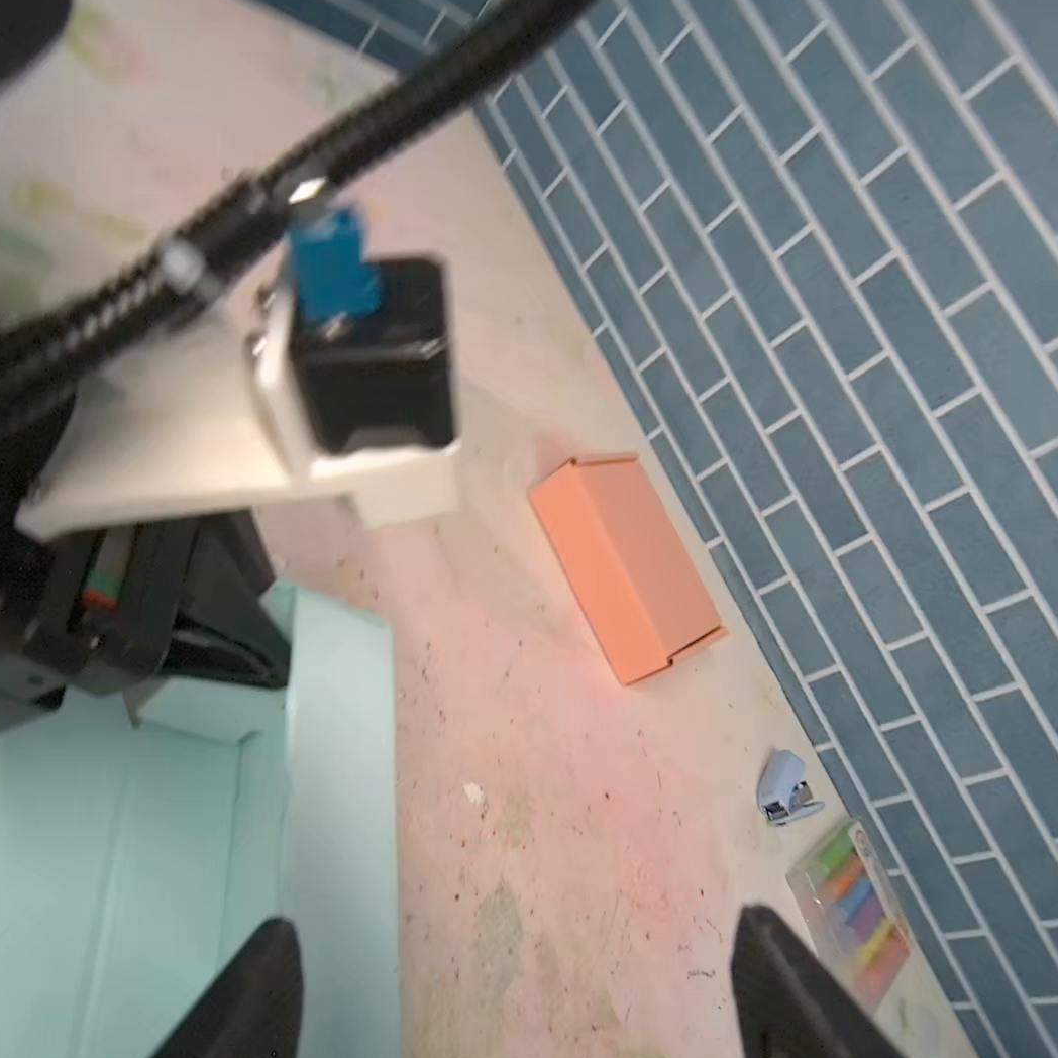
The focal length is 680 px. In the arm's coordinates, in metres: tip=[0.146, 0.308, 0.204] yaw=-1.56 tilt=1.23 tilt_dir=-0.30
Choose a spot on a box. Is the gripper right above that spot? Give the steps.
Box: pixel (598, 506)
Spot straight below the gripper: (99, 1041)
Error right in the image ≈ 0.220 m
Error up in the image ≈ 0.300 m
Image right, in the arm's axes = (cos(yaw), sin(yaw)) = (cos(-1.56), sin(-1.56)) = (0.011, -1.000)
Image up, in the arm's axes = (-sin(yaw), cos(yaw)) = (1.000, 0.011)
Move = error right · image right + error up · image up = 0.220 · (0.011, -1.000) + 0.300 · (1.000, 0.011) = (0.302, -0.217) m
New position = tip + move = (0.146, 0.308) + (0.302, -0.217) = (0.448, 0.091) m
Length of the move = √(0.302² + (-0.217)²) = 0.372 m
Lined up (within 0.02 m)? 0.372 ≥ 0.02, so no
